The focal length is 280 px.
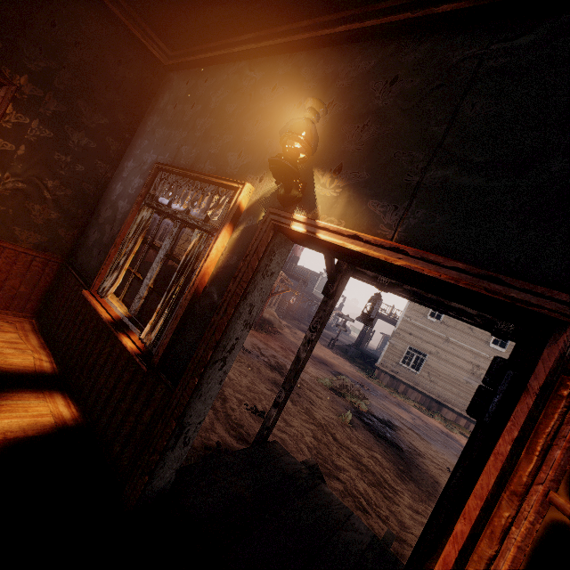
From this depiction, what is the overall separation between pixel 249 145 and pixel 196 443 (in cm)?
445

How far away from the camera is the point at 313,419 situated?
308 inches

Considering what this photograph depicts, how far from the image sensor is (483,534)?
1.01 metres

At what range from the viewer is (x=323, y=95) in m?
2.17

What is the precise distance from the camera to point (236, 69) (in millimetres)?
2953

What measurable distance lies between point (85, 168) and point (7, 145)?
721 mm

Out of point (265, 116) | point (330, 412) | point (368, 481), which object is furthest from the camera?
point (330, 412)

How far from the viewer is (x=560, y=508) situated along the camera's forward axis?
0.85 m

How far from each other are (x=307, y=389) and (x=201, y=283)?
29.4ft

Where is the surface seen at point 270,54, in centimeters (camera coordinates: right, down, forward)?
(-14, -216, 268)

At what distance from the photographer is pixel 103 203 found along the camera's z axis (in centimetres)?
379

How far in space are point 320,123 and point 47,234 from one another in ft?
11.9

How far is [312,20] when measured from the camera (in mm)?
2361

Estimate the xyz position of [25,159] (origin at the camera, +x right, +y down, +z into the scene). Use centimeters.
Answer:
(-292, -141, 320)

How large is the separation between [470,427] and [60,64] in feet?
78.3

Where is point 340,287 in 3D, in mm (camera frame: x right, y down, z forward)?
(718, 29, 3676)

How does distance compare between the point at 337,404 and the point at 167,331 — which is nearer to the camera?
the point at 167,331

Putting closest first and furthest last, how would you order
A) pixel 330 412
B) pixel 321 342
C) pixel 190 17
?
pixel 190 17, pixel 330 412, pixel 321 342

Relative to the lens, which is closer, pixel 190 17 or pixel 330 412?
pixel 190 17

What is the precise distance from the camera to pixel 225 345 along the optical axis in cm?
205

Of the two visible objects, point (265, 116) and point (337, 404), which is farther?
point (337, 404)

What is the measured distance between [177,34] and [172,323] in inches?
137

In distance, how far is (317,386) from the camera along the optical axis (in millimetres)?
11312
